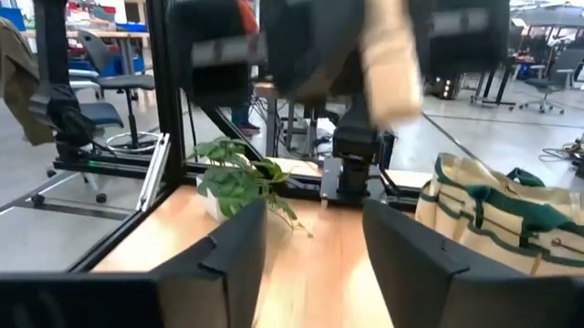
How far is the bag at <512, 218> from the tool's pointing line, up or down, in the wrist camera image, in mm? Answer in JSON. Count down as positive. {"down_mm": 116}
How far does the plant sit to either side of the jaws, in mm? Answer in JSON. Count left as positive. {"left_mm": 90}
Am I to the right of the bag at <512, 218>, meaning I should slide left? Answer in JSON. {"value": false}
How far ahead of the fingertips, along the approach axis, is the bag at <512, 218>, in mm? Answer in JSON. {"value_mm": 186}
